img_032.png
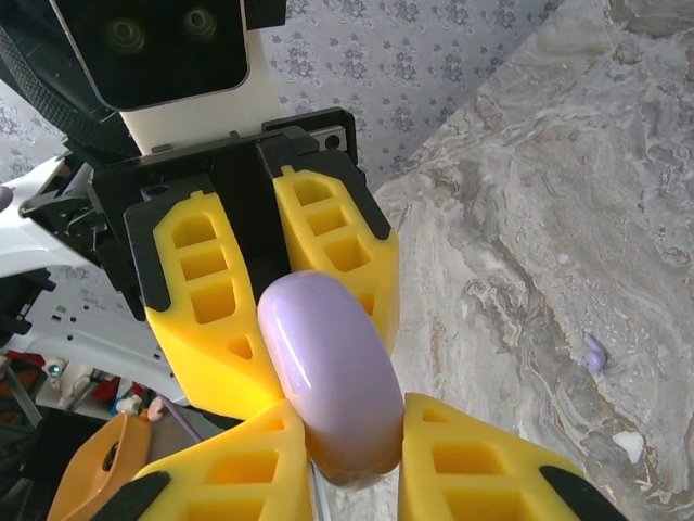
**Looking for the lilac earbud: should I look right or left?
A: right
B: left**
A

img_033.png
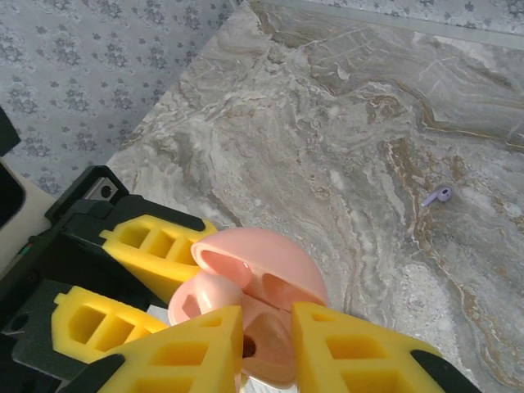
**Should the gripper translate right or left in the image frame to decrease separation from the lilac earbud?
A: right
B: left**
A

